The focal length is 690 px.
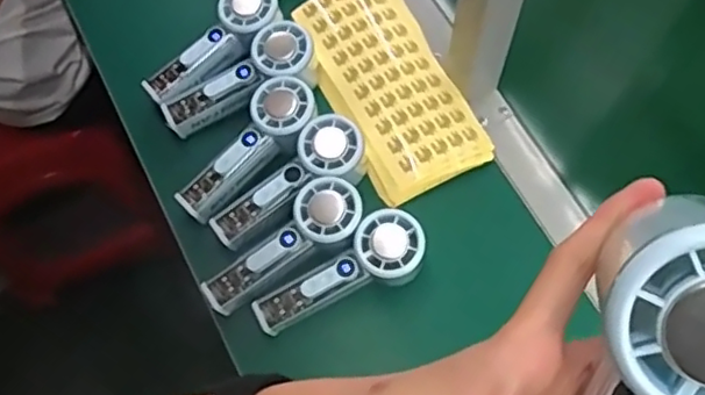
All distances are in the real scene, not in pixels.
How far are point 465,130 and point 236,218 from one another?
0.227 metres

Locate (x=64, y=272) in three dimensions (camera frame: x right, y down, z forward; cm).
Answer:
(-53.8, 14.0, 128.5)

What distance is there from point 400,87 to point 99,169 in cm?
65.6

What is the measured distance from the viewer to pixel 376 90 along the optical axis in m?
0.658

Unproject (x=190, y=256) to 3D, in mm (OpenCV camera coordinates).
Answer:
(-152, 55, 646)

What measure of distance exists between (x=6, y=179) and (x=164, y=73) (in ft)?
1.614

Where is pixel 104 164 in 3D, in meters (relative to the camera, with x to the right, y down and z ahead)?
(-0.405, -0.054, 1.121)

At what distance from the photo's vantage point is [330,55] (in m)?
0.682

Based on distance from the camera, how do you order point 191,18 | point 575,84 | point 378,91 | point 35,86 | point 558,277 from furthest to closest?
point 575,84 → point 35,86 → point 191,18 → point 378,91 → point 558,277

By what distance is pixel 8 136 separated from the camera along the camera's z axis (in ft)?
3.105

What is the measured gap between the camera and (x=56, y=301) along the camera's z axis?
1.300m

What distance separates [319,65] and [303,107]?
79 mm

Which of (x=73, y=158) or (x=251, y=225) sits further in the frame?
(x=73, y=158)

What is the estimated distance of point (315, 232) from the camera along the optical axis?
1.907 feet

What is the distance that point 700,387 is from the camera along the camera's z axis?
0.618ft

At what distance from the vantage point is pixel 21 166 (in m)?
1.004

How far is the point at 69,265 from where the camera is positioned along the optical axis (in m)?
1.283

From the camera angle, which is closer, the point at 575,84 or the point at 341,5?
the point at 341,5

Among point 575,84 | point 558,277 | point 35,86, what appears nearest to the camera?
point 558,277

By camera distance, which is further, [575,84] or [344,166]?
[575,84]

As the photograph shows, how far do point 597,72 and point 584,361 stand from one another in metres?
1.529

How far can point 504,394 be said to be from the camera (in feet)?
0.724

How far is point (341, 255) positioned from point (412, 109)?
0.161m
